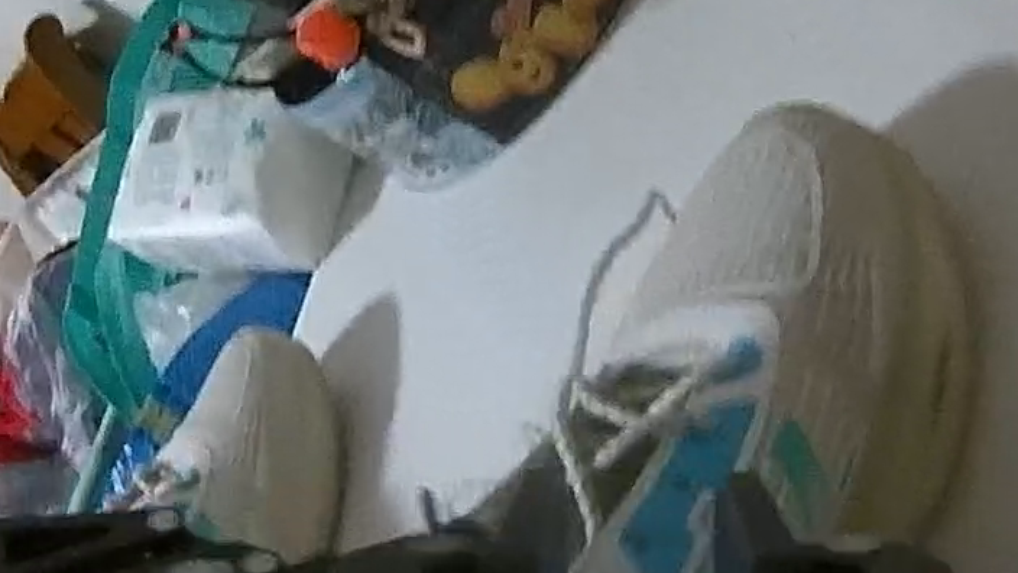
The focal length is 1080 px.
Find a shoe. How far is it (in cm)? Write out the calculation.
Location: (793, 337)
Edge pixels: (558, 410), (934, 506)
Size in pixels = sqrt((934 - 558)^2 + (506 - 410)^2) = 388 px
True size ≈ 9.6 cm
Depth = focal length * true size / size in pixels = 1080 * 9.6 / 388 = 26.7 cm
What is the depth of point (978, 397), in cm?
27.2
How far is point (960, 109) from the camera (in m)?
0.322
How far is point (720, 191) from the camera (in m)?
0.296
